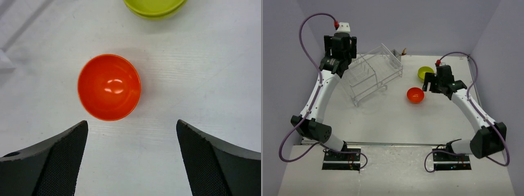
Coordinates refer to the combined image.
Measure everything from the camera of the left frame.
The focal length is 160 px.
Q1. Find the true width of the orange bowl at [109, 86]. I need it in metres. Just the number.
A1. 0.11

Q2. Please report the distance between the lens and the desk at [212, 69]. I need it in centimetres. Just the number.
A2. 29

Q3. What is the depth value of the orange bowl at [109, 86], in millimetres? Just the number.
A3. 306

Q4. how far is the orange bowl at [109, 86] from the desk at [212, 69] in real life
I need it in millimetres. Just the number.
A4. 190

